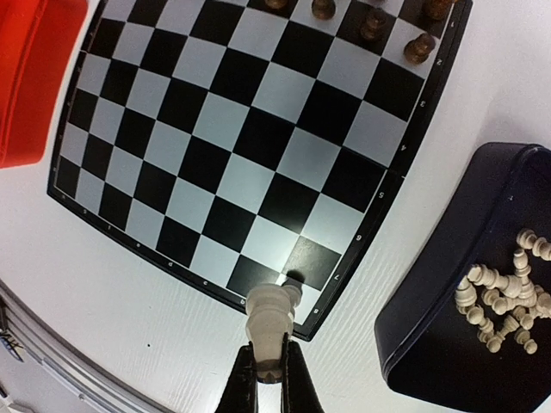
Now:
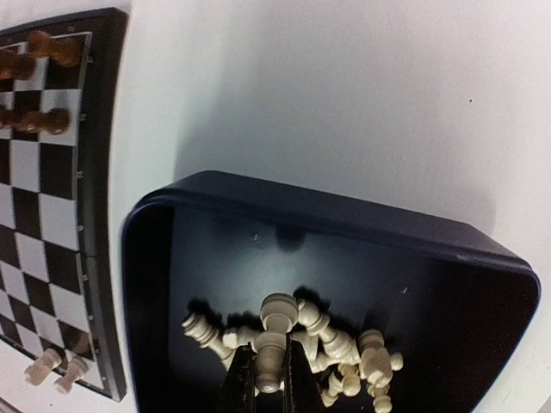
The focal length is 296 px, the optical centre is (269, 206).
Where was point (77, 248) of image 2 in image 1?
[388, 165]
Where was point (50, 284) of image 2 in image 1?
[320, 194]
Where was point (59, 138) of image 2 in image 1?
[409, 64]
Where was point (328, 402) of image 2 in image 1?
[500, 340]
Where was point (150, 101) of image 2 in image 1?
[475, 78]
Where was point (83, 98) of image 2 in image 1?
[440, 47]
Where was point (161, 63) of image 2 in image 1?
[486, 56]
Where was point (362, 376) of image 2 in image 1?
[529, 317]
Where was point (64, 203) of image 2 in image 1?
[394, 120]
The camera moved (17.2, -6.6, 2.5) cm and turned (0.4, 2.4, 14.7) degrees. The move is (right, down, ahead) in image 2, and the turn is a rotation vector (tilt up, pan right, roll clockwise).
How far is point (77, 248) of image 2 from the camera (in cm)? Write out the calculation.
In image 1: (388, 165)
Lens distortion: too large to triangulate
Estimated depth: about 15.0 cm
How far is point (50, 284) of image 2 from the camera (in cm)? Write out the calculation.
In image 1: (320, 194)
Lens distortion: too large to triangulate
Estimated depth: about 16.0 cm
